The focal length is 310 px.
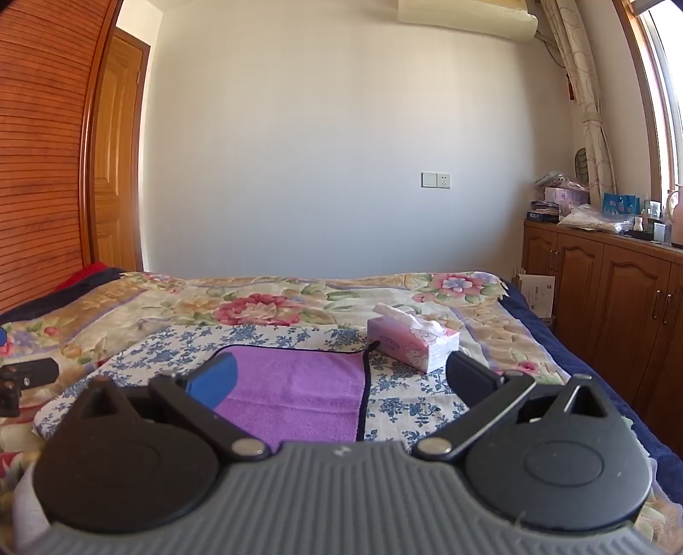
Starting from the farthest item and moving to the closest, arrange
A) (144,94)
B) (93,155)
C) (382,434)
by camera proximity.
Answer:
(144,94) → (93,155) → (382,434)

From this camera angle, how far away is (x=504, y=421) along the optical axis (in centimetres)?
6.4

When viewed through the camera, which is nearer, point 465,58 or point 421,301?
point 421,301

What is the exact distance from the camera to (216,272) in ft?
6.39

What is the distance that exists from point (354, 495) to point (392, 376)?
0.48 metres

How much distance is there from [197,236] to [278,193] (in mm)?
616

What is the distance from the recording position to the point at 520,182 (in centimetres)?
166.7

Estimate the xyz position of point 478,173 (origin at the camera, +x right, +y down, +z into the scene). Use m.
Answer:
(0.808, -0.628, 1.687)

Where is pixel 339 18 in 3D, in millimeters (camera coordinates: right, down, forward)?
(-21, -1655, 1493)

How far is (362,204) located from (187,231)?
1.15 m

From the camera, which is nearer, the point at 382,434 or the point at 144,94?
the point at 382,434

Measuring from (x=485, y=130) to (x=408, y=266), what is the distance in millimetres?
974

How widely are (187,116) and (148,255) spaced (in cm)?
100.7

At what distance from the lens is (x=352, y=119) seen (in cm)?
166.9

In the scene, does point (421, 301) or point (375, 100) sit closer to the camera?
point (421, 301)

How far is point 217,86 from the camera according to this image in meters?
1.65

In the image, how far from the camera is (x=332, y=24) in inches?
59.46

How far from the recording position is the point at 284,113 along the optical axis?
1.68m

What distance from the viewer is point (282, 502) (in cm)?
4.2

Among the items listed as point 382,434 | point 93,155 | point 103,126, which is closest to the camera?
point 382,434

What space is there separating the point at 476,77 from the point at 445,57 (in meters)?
0.23

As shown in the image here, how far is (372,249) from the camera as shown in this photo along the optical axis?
1.84 m

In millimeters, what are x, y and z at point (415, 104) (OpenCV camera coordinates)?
(431, -1025, 1619)
